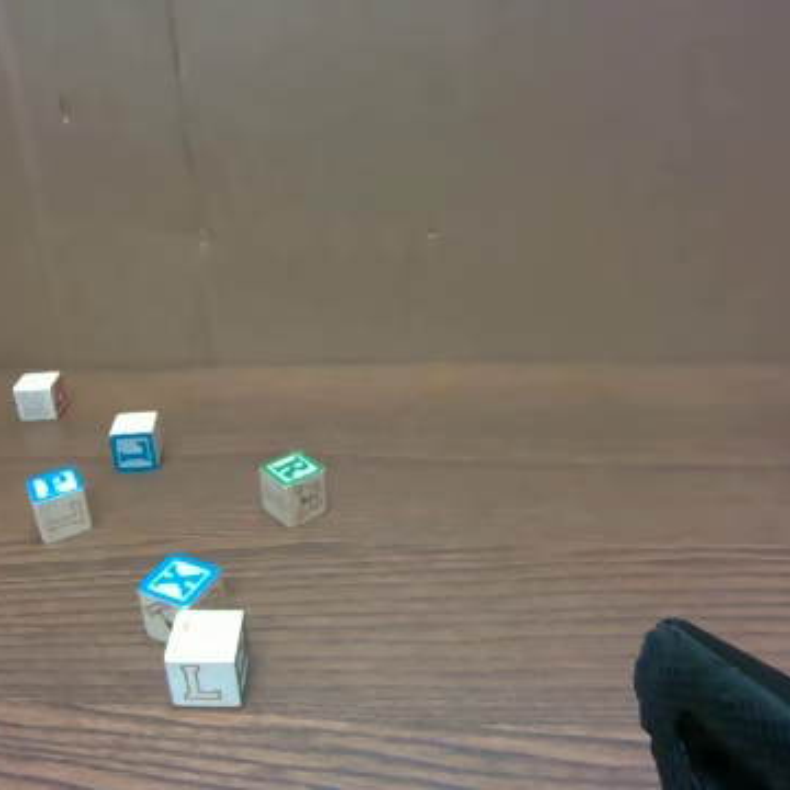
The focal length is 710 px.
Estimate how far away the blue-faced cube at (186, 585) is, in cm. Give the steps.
True size ≈ 4.2 cm
Edges: (141, 614), (217, 566)
Size in the image = sqrt((217 - 141)^2 + (614 - 566)^2) = 90 px
Depth = focal length * true size / size in the image = 710 * 4.2 / 90 = 33.1 cm
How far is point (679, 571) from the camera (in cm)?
36.5
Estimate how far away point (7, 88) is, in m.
0.574
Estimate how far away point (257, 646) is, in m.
0.339
